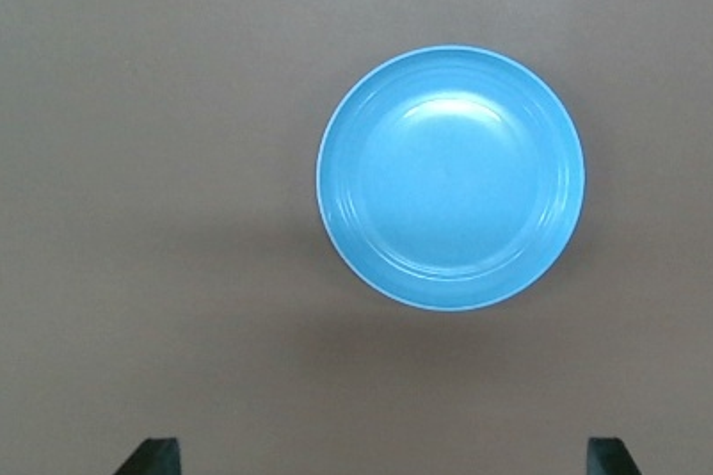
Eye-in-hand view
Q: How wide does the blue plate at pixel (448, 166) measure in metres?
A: My estimate is 0.197 meters.
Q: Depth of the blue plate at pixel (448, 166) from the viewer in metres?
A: 0.525 meters or so.
